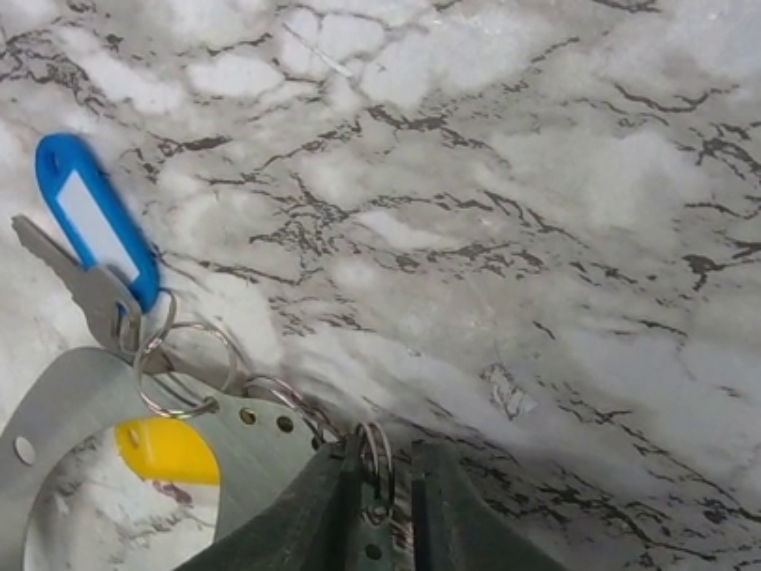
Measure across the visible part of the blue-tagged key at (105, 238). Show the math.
Real size ≈ 5.0 cm
Endpoints: (43, 137), (149, 310)
Size in pixels = √((149 − 43)² + (310 − 137)²) = 203 px
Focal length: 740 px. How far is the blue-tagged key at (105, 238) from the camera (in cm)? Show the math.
Depth = focal length × real size / size in pixels = 740 × 5.0 / 203 = 18.2 cm
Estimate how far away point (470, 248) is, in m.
0.14
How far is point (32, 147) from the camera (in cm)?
18.7
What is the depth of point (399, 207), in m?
0.14
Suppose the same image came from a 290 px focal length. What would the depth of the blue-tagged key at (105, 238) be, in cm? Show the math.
Depth = focal length × real size / size in pixels = 290 × 5.0 / 203 = 7.1 cm
